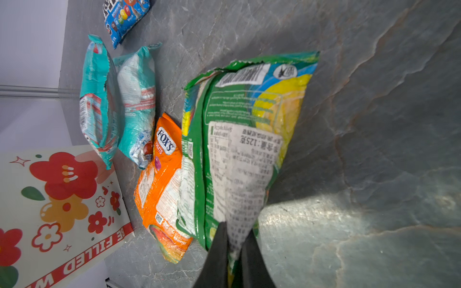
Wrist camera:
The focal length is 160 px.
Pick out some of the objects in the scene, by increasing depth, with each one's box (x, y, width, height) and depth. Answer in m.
blue snack bag: [79, 35, 42, 135], 0.173 m
blue snack bag: [114, 43, 47, 126], 0.187 m
orange candy bag: [134, 113, 59, 150], 0.193 m
blue snack bag: [103, 0, 48, 49], 0.215 m

